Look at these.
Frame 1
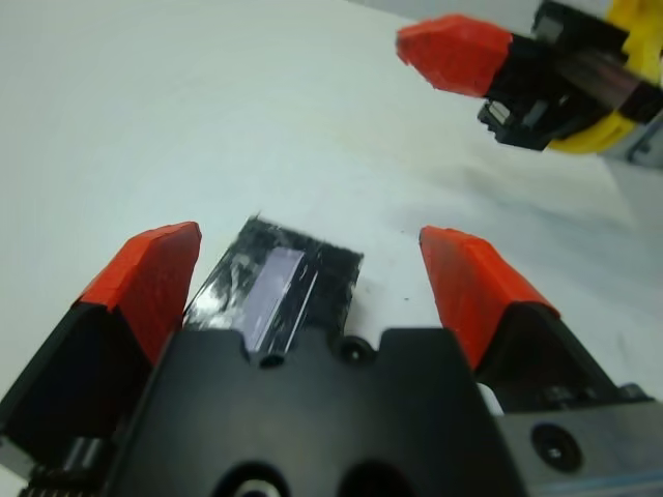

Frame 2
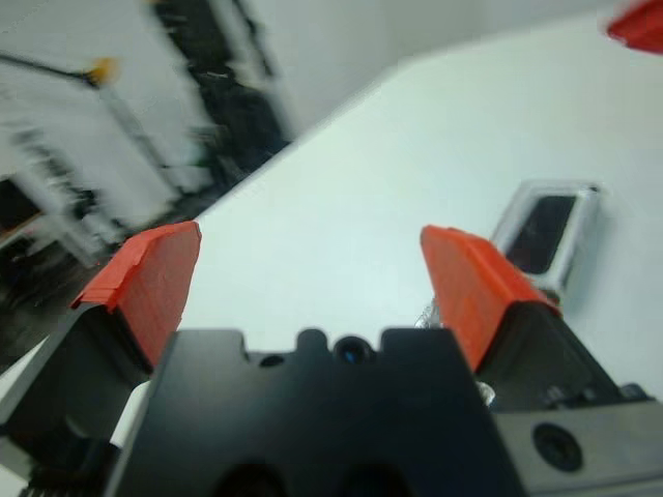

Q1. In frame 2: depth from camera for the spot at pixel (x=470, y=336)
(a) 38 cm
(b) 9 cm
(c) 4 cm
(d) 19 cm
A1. (b)

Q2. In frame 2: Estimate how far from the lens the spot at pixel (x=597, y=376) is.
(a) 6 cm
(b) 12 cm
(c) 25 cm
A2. (a)

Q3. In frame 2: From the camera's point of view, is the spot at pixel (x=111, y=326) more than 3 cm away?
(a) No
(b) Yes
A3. (b)

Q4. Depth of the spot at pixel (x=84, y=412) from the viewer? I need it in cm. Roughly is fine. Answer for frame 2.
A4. 7 cm

